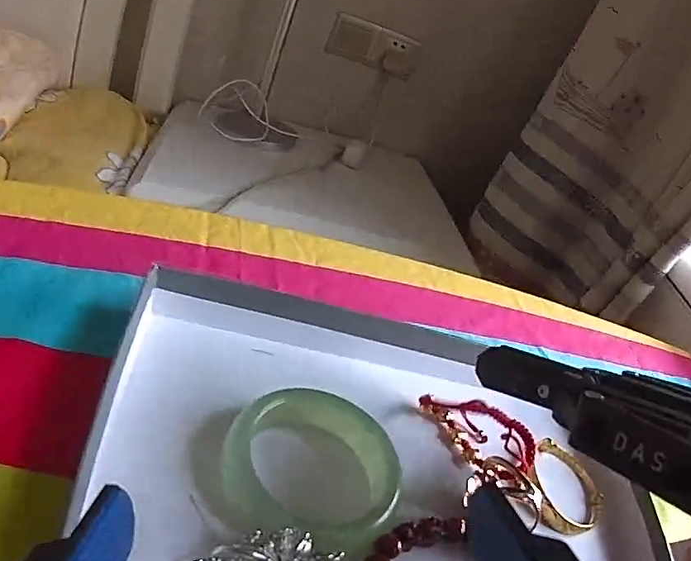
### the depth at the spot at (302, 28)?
about 35.1 inches

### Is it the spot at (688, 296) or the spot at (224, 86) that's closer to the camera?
the spot at (688, 296)

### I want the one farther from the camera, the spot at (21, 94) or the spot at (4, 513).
the spot at (21, 94)

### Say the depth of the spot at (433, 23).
about 35.7 inches

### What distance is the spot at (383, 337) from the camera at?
about 10.9 inches

